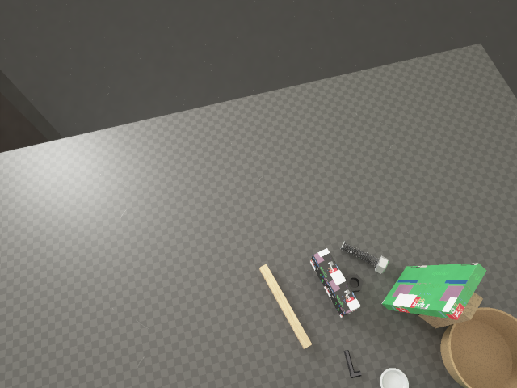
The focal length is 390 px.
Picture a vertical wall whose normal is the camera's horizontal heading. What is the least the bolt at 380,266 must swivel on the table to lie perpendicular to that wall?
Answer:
56°
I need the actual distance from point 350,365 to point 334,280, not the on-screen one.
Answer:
6.3 in
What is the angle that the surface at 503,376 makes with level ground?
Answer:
1°
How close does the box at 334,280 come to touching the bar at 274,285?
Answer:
3.1 in
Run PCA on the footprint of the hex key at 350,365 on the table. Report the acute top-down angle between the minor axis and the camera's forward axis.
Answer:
79°
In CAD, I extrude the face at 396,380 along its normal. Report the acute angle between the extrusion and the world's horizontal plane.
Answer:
89°
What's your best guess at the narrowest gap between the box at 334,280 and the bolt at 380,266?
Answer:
1.3 in
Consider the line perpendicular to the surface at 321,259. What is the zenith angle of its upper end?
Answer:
1°
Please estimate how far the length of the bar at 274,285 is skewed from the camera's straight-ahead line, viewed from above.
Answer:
24°
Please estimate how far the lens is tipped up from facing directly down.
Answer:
24°
